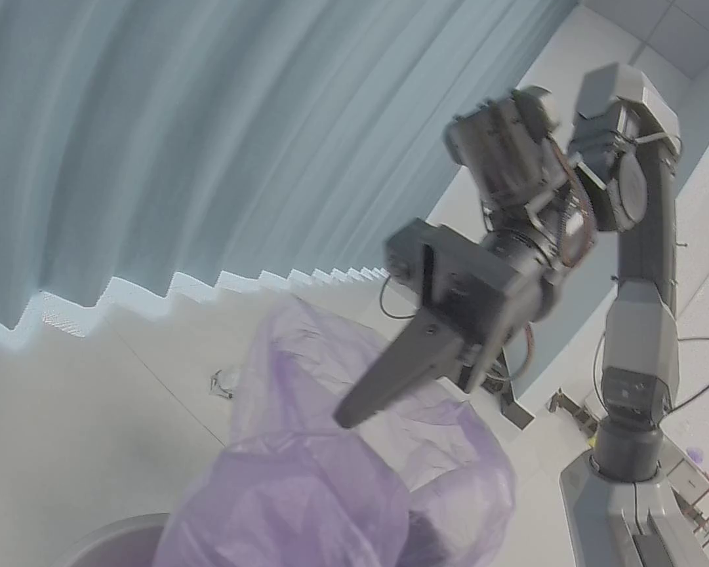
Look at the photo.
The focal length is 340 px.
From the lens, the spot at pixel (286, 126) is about 85 cm away.
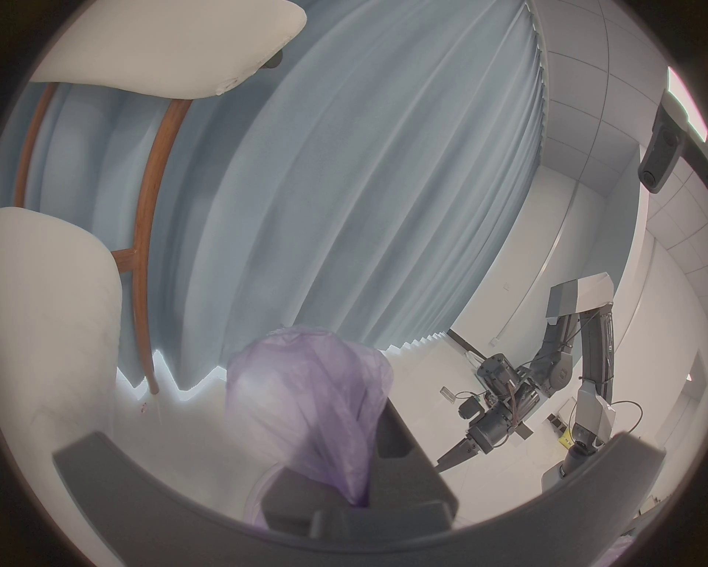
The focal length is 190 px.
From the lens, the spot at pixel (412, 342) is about 147 cm away.
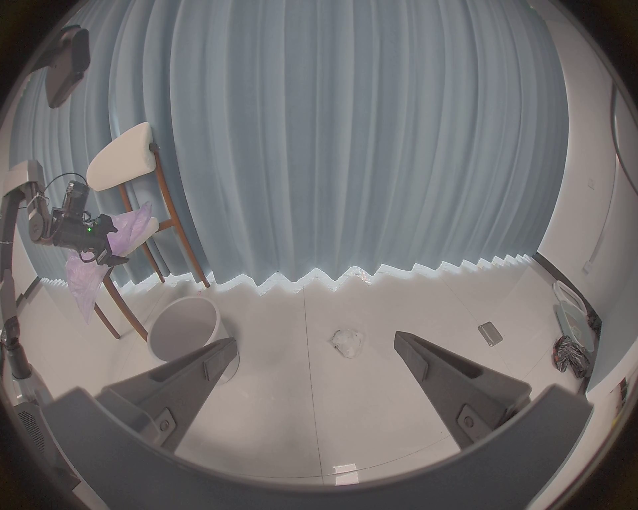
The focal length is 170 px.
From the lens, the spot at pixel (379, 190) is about 63 cm away.
